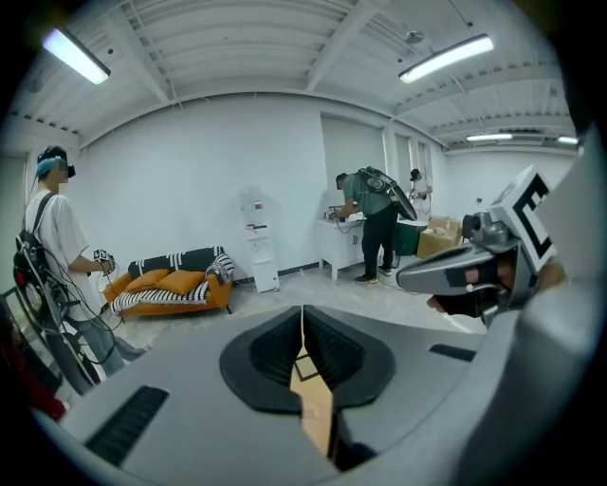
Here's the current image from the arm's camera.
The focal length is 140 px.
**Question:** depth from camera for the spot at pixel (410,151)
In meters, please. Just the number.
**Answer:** 2.65

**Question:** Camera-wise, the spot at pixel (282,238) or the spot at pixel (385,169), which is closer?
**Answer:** spot at pixel (282,238)

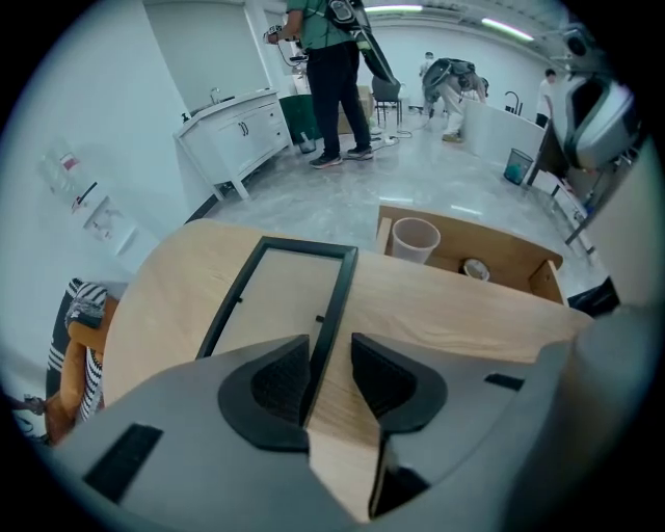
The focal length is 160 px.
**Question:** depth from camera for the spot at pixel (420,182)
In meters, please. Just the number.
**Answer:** 0.91

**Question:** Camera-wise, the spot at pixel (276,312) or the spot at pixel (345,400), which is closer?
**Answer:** spot at pixel (345,400)

